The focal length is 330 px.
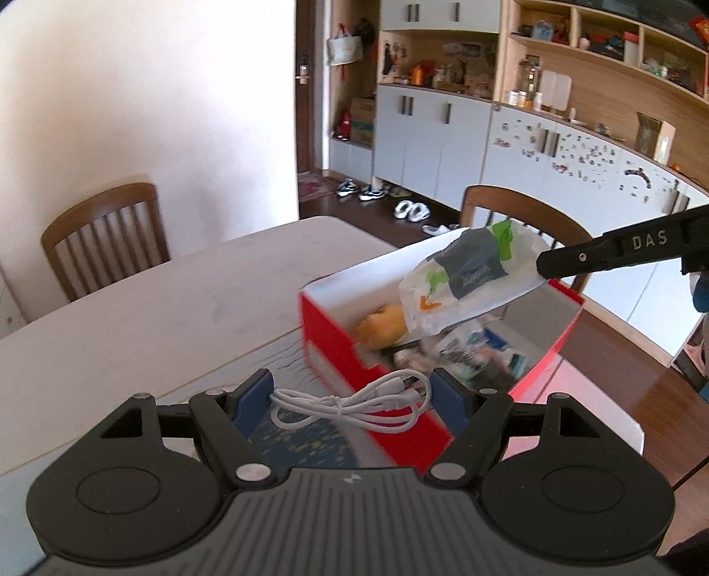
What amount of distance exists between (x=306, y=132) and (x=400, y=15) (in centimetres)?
154.8

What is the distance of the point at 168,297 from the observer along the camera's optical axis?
1.582ft

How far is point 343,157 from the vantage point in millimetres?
2926

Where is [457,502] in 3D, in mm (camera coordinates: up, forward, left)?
(-38, 49, -19)

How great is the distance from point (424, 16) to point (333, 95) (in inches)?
49.12

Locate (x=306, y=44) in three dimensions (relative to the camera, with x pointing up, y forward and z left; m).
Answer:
(2.316, 2.413, 0.414)

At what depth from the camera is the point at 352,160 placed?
2865mm

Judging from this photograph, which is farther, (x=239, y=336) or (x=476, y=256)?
(x=239, y=336)

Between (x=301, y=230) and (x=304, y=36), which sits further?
(x=304, y=36)

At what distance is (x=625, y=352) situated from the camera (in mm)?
1397

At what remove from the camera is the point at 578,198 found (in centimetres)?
145.6

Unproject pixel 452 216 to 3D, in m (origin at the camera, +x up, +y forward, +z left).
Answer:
(0.575, 2.360, -0.759)

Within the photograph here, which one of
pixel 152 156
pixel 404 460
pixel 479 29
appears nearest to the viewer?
pixel 404 460

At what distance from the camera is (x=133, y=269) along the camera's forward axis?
3.363 ft

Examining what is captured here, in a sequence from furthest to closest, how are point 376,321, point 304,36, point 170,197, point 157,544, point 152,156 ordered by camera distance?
point 304,36
point 170,197
point 152,156
point 376,321
point 157,544

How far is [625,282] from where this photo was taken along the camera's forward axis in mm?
1402

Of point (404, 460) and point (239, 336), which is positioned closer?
point (404, 460)

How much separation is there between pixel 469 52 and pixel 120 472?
2.683 m

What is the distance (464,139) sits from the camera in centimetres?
189.7

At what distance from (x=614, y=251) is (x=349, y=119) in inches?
116.67

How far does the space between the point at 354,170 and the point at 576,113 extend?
6.487 ft

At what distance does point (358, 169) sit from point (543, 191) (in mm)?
1700

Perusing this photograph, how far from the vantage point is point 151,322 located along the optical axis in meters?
0.436
